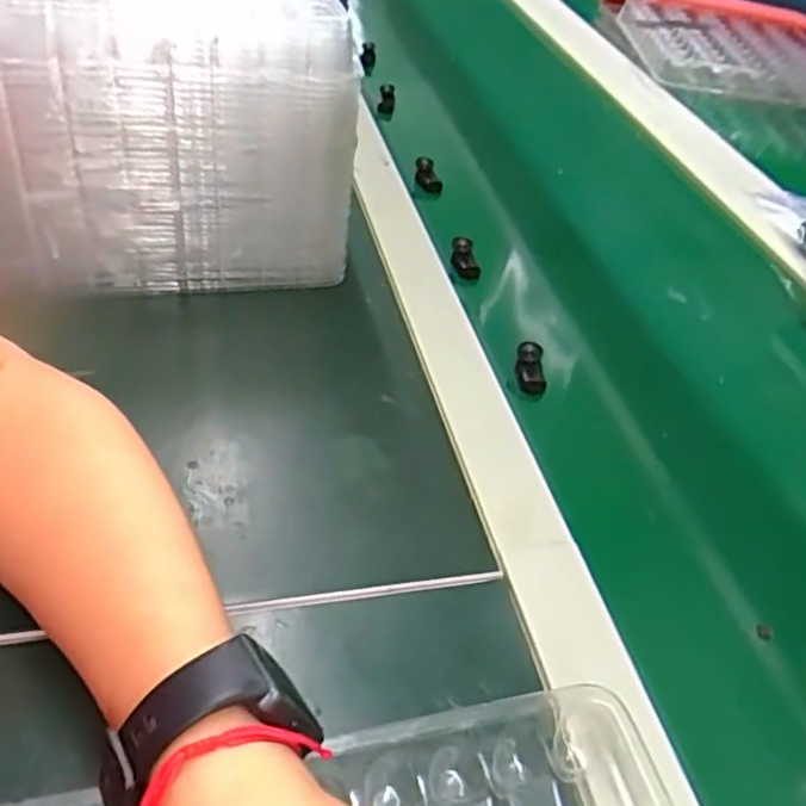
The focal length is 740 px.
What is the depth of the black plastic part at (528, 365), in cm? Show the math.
Opposite edges: (527, 340), (533, 397)
Actual size ≈ 3.5 cm
Apparent size = √((533 − 527)² + (397 − 340)²) = 57 px
Depth = focal length × actual size / apparent size = 740 × 3.5 / 57 = 45.4 cm
